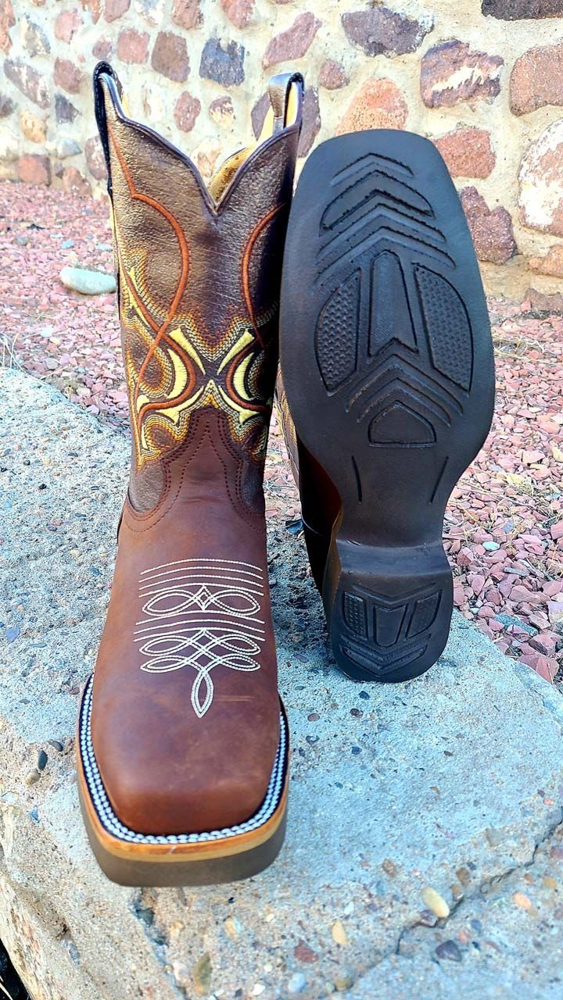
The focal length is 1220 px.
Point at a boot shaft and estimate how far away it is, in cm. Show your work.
Pixel: (196, 288)
Opposite edges: (196, 477), (274, 78)
Span in pixels = √((274 - 196)² + (477 - 78)²) = 407 px
Actual span ≈ 20.6 cm
Distance from the camera = focal length × actual span / span in pixels = 1220 × 20.6 / 407 = 61.7 cm
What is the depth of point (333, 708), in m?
0.654
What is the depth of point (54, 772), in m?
0.619
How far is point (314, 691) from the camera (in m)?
0.666
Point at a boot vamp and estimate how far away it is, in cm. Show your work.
Pixel: (188, 669)
Opposite edges: (179, 831), (203, 483)
Span in pixels = √((203 - 179)² + (831 - 483)²) = 349 px
Actual span ≈ 16.6 cm
Distance from the camera = focal length × actual span / span in pixels = 1220 × 16.6 / 349 = 58.0 cm
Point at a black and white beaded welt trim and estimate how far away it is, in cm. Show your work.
Pixel: (181, 837)
Opposite edges: (85, 777), (275, 809)
Span in pixels = √((275 - 85)² + (809 - 777)²) = 193 px
Actual span ≈ 8.6 cm
Distance from the camera = focal length × actual span / span in pixels = 1220 × 8.6 / 193 = 54.4 cm
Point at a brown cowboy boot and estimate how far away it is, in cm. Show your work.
Pixel: (192, 513)
Opposite edges: (181, 879), (270, 81)
Span in pixels = √((270 - 181)² + (879 - 81)²) = 803 px
Actual span ≈ 39.7 cm
Distance from the camera = focal length × actual span / span in pixels = 1220 × 39.7 / 803 = 60.3 cm
